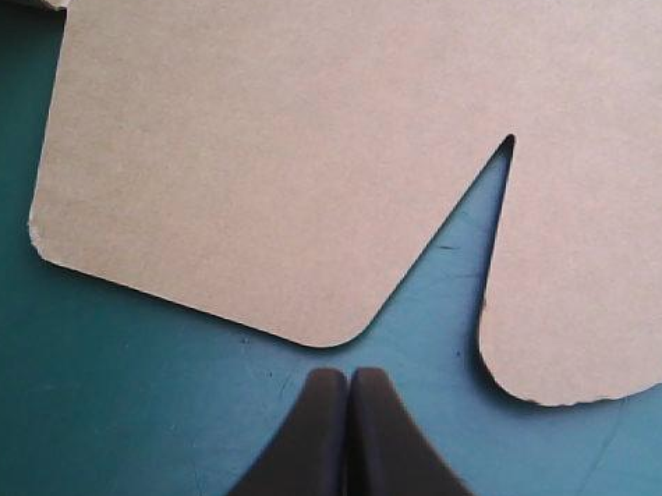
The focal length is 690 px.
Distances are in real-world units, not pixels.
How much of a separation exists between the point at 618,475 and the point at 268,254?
12.9cm

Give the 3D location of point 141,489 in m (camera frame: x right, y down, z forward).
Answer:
(-0.058, 0.074, 0.214)

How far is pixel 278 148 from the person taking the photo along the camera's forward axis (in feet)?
0.805

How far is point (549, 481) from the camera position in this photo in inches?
8.23

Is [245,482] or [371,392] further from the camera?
[371,392]

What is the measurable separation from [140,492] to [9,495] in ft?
0.130

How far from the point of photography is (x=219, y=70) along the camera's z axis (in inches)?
9.92

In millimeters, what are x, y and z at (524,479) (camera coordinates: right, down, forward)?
(60, 71, 214)

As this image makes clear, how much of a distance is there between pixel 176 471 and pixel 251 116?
0.123 meters

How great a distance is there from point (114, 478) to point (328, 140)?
13.1 cm

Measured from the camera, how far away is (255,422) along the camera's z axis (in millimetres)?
220

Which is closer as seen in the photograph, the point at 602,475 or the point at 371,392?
the point at 371,392

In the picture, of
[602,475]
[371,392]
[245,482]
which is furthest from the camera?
[602,475]

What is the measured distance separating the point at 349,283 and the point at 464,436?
0.200 feet

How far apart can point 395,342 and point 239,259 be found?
60 mm

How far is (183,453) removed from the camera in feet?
0.712

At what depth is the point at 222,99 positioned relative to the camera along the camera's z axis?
0.252 meters

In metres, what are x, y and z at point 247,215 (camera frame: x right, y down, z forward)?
(-0.029, -0.011, 0.241)

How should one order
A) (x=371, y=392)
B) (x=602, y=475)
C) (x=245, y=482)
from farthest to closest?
(x=602, y=475), (x=371, y=392), (x=245, y=482)

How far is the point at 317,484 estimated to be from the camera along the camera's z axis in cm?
8.2

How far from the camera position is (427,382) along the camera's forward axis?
0.222 metres

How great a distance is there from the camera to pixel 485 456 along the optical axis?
21.6cm
